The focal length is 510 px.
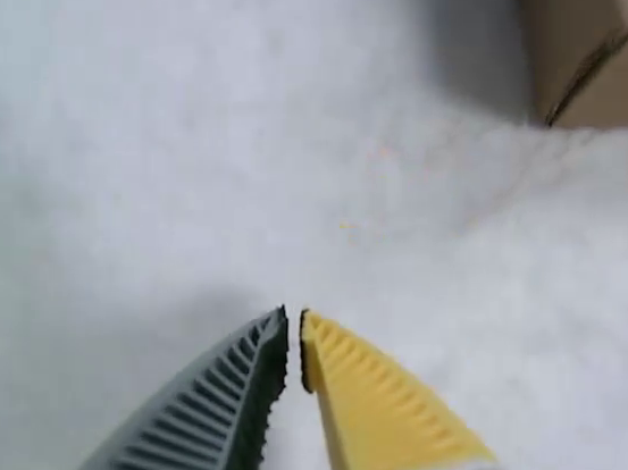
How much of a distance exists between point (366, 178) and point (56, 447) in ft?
0.373

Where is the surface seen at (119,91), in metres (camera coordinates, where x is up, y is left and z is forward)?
(0.048, 0.065, 0.172)

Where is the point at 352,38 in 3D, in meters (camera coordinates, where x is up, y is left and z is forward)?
(0.067, -0.013, 0.173)

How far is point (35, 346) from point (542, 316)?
143 millimetres

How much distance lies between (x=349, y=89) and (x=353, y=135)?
1.7 centimetres

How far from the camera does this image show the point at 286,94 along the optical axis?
168mm

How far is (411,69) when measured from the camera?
0.552 feet

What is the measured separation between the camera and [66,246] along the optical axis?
15.6 cm

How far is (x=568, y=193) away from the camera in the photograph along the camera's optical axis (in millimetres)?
153

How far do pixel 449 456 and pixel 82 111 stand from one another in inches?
5.98

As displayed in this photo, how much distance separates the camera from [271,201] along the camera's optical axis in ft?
0.515

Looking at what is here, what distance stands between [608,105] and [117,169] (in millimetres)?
147

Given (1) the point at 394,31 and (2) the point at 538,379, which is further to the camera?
(1) the point at 394,31

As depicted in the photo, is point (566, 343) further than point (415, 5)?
No

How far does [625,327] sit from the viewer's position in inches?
5.62

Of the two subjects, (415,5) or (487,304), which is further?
(415,5)

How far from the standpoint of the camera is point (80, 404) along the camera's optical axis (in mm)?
142

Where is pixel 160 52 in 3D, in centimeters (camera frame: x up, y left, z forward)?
(6.2, 5.2, 17.6)

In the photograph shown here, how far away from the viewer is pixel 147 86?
17.2 cm

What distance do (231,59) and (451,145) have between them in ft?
0.259

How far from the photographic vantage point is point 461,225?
0.151 metres
